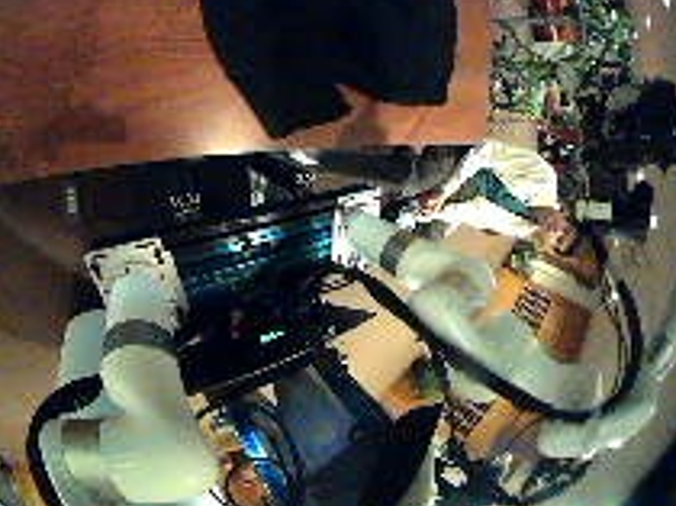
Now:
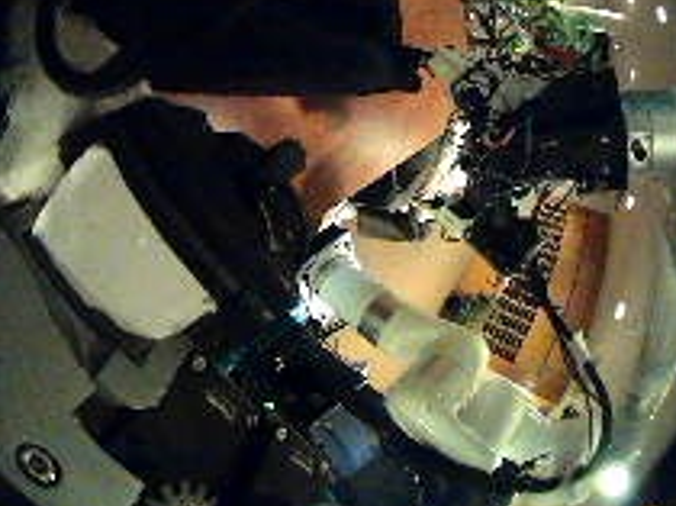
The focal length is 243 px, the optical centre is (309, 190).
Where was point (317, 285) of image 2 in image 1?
[347, 221]
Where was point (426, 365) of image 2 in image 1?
[444, 273]
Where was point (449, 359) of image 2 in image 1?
[463, 270]
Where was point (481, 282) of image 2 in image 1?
hidden
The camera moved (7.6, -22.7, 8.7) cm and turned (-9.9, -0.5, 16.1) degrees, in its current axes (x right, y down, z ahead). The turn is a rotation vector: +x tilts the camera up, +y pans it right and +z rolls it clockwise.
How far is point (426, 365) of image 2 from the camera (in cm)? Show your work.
Match in image 1: (444, 273)
Lens distortion: too large to triangulate
Depth: about 25.9 cm
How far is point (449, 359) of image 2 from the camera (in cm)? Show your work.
Match in image 1: (463, 270)
Lens distortion: too large to triangulate
Depth: about 25.0 cm
